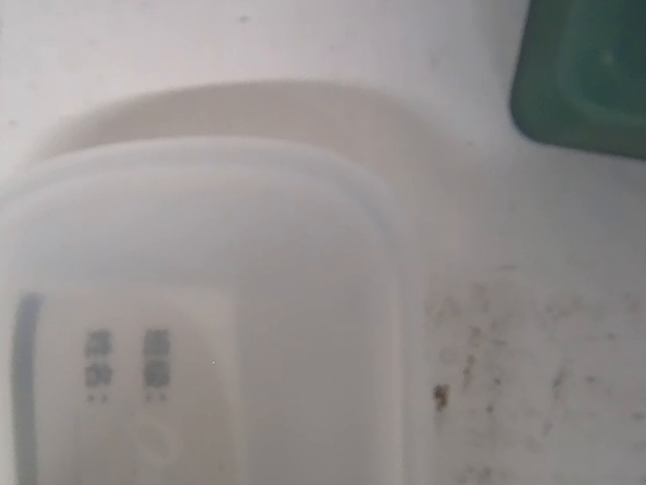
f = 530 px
Question: Camera distance of the surface at (640, 348) (cm)? Leave out the unit.
Answer: 10.4

Question: Estimate the distance from the camera to the surface at (457, 328). (Unit: cm) Leave out the unit.
Answer: 10.0

Question: Looking at this photo, what's the depth of the surface at (51, 8) (cm)? Leave out the unit.
Answer: 9.1

Question: Between the surface at (640, 348) and the surface at (541, 162), what's the distance (cm)? Leave out the unit.
Answer: 3.4

